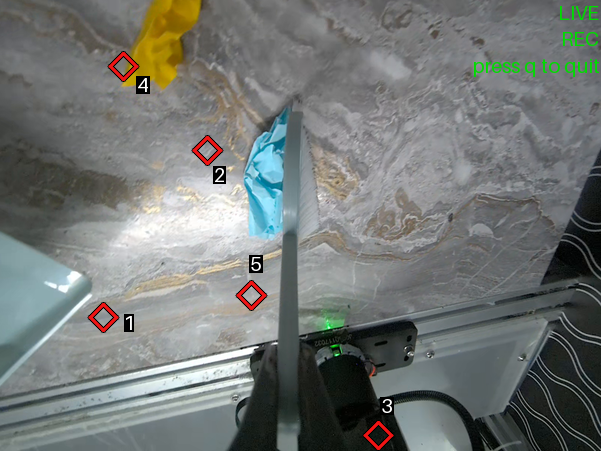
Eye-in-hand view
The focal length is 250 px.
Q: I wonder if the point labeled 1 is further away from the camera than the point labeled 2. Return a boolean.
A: True
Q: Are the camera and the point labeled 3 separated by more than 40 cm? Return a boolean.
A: False
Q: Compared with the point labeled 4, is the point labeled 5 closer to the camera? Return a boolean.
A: False
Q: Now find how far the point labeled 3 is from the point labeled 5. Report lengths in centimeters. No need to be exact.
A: 15 cm
